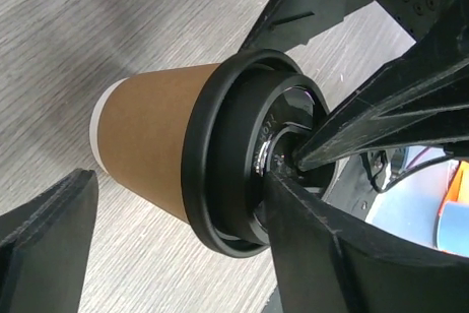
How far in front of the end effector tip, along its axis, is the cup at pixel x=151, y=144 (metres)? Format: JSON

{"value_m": 0.019}

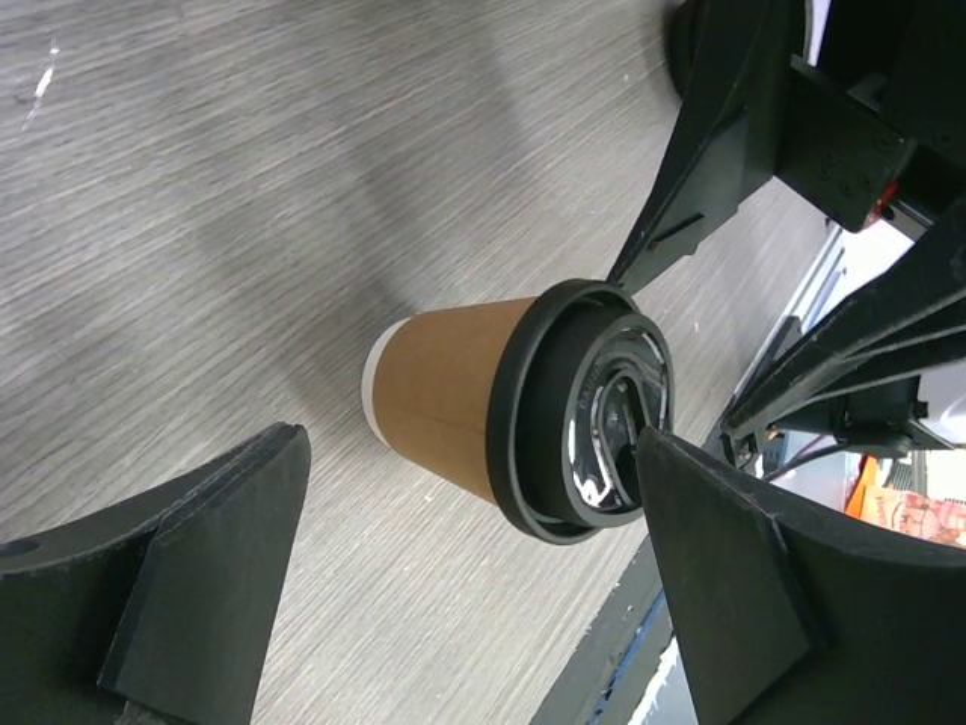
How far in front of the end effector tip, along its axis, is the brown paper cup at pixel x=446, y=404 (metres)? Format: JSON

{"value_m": 0.032}

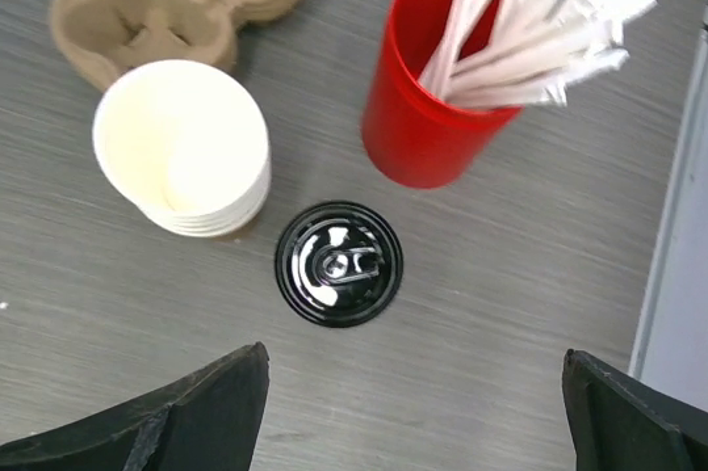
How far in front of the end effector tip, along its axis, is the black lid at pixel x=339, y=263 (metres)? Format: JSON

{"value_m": 0.176}

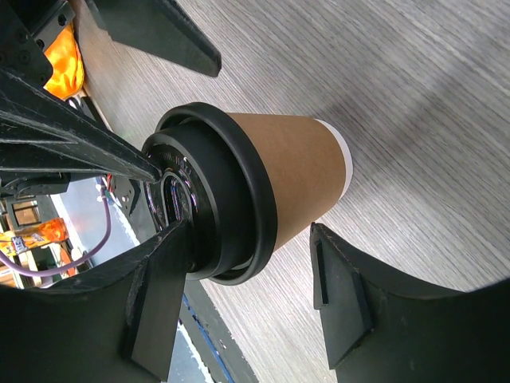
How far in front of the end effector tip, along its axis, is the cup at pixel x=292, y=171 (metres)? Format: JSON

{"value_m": 0.014}

